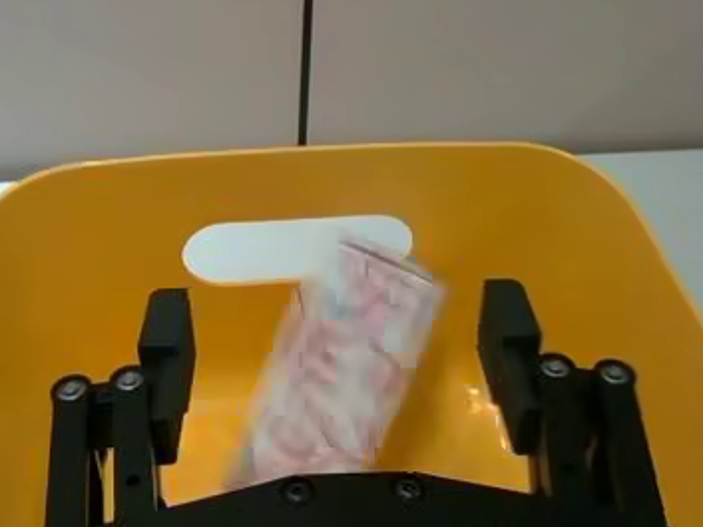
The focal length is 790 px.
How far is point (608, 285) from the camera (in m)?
0.228
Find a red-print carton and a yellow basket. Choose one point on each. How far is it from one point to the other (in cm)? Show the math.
Red-print carton: pixel (359, 319), depth ≈ 22.4 cm
Yellow basket: pixel (62, 259), depth ≈ 24.7 cm
Difference across the image ≈ 9.3 cm
Depth difference = 24.7 - 22.4 = 2.3 cm
Distance = √(difference across the image² + depth difference²) = √(9.3² + 2.3²) = 9.6 cm
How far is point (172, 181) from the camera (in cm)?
23.4
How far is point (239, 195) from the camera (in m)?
0.240
